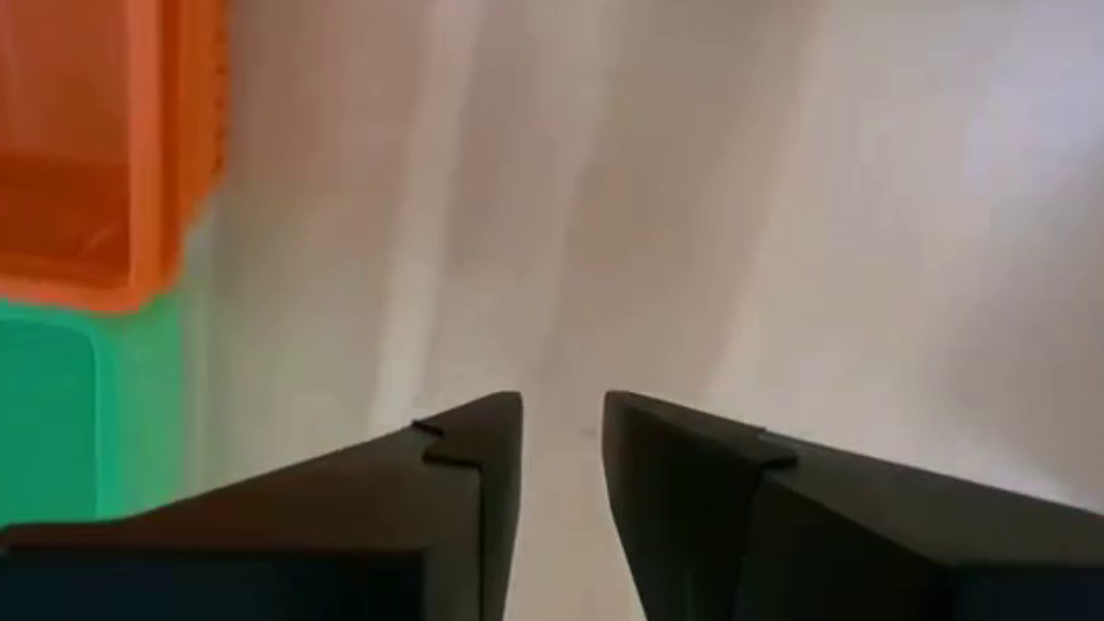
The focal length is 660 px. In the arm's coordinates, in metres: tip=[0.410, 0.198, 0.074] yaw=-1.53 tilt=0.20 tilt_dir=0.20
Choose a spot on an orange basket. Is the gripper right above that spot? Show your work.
Orange basket: at (37, 39)
Spot straight below the gripper: (551, 338)
Gap right in the picture ≈ -0.119 m
Gap up in the picture ≈ 0.075 m
Picture right, in the arm's axes = (cos(yaw), sin(yaw)) = (cos(-1.53), sin(-1.53)) = (0.041, -0.999)
Picture up, in the arm's axes = (-sin(yaw), cos(yaw)) = (0.999, 0.041)
Move = gap right × picture right + gap up × picture up = -0.119 × (0.041, -0.999) + 0.075 × (0.999, 0.041) = (0.070, 0.122) m
New position = tip + move = (0.410, 0.198) + (0.070, 0.122) = (0.480, 0.320) m
Distance to move = √(0.070² + 0.122²) = 0.141 m
Lined up (within 0.02 m)? 0.141 ≥ 0.02, so no
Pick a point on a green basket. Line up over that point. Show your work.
Green basket: at (15, 411)
Spot straight below the gripper: (551, 338)
Gap right in the picture ≈ -0.144 m
Gap up in the picture ≈ -0.017 m
Picture right, in the arm's axes = (cos(yaw), sin(yaw)) = (cos(-1.53), sin(-1.53)) = (0.041, -0.999)
Picture up, in the arm's axes = (-sin(yaw), cos(yaw)) = (0.999, 0.041)
Move = gap right × picture right + gap up × picture up = -0.144 × (0.041, -0.999) + (-0.017) × (0.999, 0.041) = (-0.023, 0.143) m
New position = tip + move = (0.410, 0.198) + (-0.023, 0.143) = (0.387, 0.341) m
Distance to move = √((-0.023)² + 0.143²) = 0.145 m
Already lined up (within 0.02 m)? 0.145 ≥ 0.02, so no
